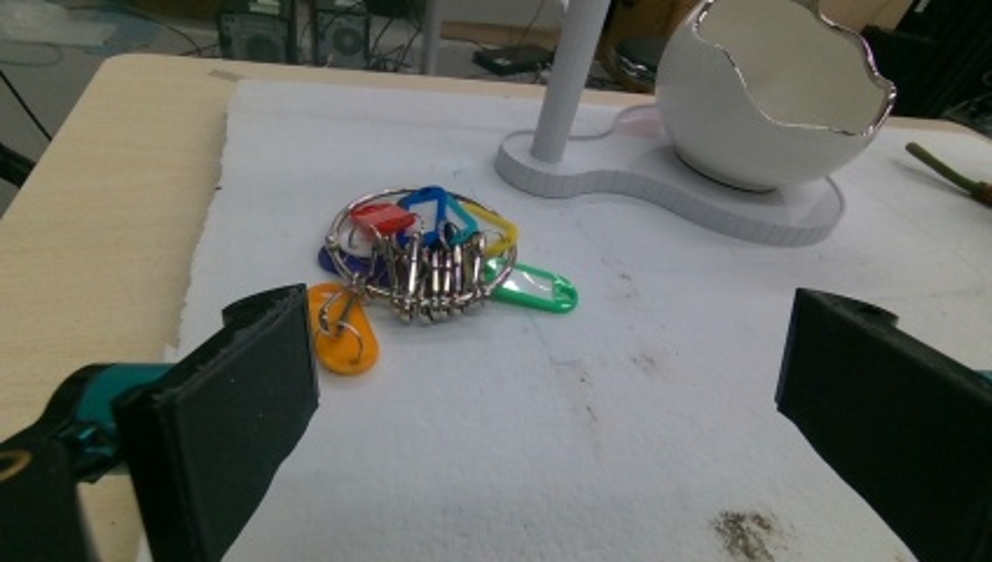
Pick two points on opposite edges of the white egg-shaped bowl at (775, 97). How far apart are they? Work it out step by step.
Physical size ≈ 13.8 cm
Opposite edges: (656, 96), (894, 96)
Apparent size = 894 - 656 = 238 px
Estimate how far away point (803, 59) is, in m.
0.342
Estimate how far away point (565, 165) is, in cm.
30.9
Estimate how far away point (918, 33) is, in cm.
272.8
